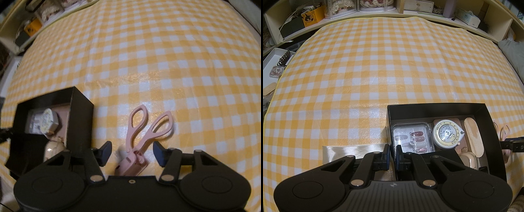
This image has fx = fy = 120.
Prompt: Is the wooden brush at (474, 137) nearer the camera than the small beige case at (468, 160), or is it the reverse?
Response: small beige case

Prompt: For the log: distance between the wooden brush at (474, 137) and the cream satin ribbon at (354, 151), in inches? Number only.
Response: 8.9

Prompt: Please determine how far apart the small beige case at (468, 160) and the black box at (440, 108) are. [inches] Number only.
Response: 4.0

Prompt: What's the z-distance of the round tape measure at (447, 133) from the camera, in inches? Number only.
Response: 7.5

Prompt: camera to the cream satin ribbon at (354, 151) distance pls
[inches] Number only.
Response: 7.6

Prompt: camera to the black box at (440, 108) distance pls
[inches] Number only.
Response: 7.6

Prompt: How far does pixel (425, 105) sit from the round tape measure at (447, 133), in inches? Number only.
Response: 2.4

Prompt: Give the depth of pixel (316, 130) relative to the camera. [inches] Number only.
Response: 7.8

